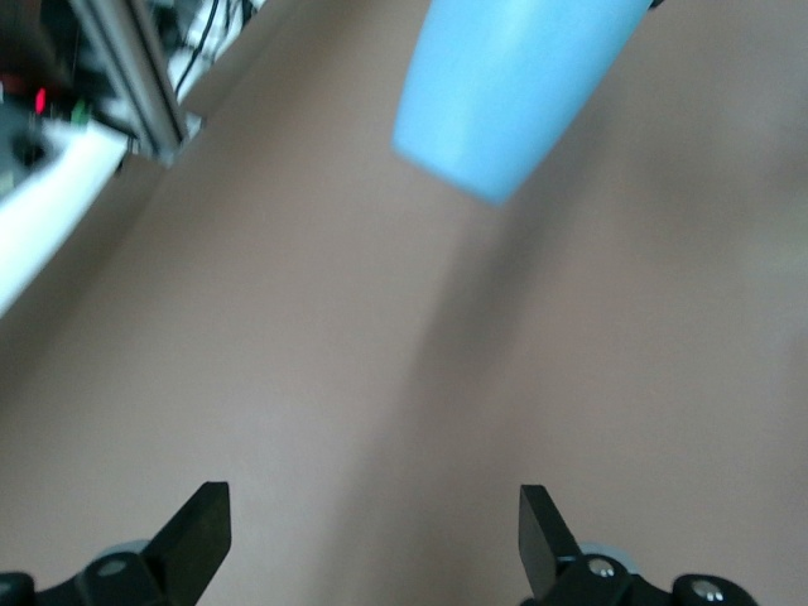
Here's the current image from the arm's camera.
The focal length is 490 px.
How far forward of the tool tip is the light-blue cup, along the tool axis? 5.0 cm
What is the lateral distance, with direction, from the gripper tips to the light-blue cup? 4.9 cm to the right
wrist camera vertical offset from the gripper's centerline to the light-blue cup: 15.6 cm up
